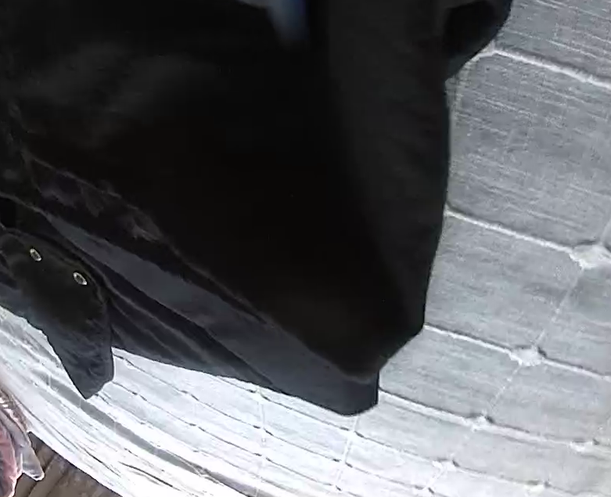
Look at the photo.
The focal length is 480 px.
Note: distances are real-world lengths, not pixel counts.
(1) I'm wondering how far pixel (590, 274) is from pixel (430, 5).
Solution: 11.7cm
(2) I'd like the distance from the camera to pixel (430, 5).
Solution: 7.9cm
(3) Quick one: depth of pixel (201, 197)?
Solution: 15.0cm
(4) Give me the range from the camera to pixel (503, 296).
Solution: 16.9cm
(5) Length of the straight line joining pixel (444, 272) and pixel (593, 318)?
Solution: 6.2cm
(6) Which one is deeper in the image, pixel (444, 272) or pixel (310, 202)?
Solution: pixel (444, 272)
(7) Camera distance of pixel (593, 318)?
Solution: 15.7cm
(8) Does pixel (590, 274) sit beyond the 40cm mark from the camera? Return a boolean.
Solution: false
